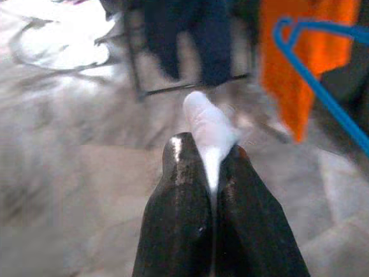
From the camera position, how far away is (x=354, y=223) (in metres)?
0.792

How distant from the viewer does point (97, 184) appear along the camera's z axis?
0.899 m

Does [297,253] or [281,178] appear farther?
[281,178]

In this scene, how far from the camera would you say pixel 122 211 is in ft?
2.741

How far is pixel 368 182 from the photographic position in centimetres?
87.2

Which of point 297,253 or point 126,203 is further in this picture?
point 126,203

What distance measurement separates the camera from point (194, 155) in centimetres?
7.5

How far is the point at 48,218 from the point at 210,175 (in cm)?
91.6

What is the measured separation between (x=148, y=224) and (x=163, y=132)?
99.7cm

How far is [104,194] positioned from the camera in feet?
2.869

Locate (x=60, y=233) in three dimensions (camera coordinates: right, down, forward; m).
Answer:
(-0.386, 0.294, 0.811)

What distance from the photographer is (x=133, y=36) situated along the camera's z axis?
3.375ft

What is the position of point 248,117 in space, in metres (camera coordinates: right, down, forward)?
(0.275, -0.091, 1.105)

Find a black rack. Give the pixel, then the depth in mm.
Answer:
(134, 58), 1075 mm

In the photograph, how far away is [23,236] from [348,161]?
3.684 feet

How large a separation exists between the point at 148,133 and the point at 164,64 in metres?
0.345

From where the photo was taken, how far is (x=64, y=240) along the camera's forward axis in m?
0.801

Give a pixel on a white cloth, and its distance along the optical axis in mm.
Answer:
[210, 131], 78 mm
